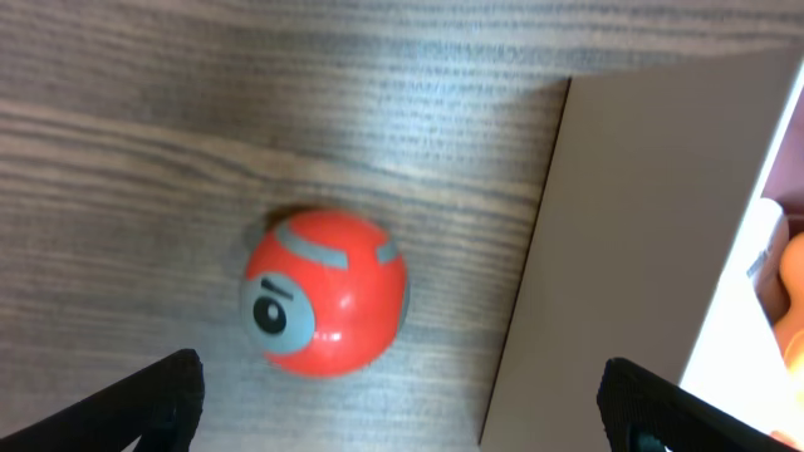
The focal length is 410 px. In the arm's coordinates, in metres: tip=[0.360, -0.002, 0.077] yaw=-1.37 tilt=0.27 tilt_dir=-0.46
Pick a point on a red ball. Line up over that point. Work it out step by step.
Red ball: pixel (324, 290)
Where the gripper would land: (382, 310)
Offset right in the image ≈ -0.018 m
Offset up in the image ≈ 0.008 m
Image right, in the arm's axes = (cos(yaw), sin(yaw)) = (cos(-1.37), sin(-1.37)) = (0.199, -0.980)
Image up, in the arm's axes = (-sin(yaw), cos(yaw)) = (0.980, 0.199)
Move = offset right × image right + offset up × image up = -0.018 × (0.199, -0.980) + 0.008 × (0.980, 0.199) = (0.004, 0.019) m
Goal = tip + move = (0.360, -0.002) + (0.004, 0.019) = (0.364, 0.017) m
Distance to move = √(0.004² + 0.019²) = 0.019 m
Already lined up (within 0.02 m)? 0.019 < 0.02, so yes
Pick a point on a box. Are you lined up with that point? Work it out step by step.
Box: pixel (637, 294)
Where the gripper would land: (382, 310)
Offset right in the image ≈ 0.075 m
Offset up in the image ≈ 0.007 m
Image right, in the arm's axes = (cos(yaw), sin(yaw)) = (cos(-1.37), sin(-1.37)) = (0.199, -0.980)
Image up, in the arm's axes = (-sin(yaw), cos(yaw)) = (0.980, 0.199)
Move = offset right × image right + offset up × image up = 0.075 × (0.199, -0.980) + 0.007 × (0.980, 0.199) = (0.022, -0.072) m
Goal = tip + move = (0.360, -0.002) + (0.022, -0.072) = (0.382, -0.074) m
Distance to move = √(0.022² + (-0.072)²) = 0.075 m
Lined up (within 0.02 m)? 0.075 ≥ 0.02, so no
